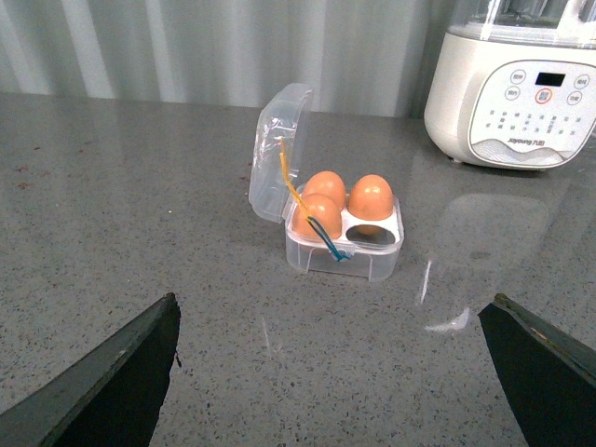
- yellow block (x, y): Not visible.
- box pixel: <345, 244>
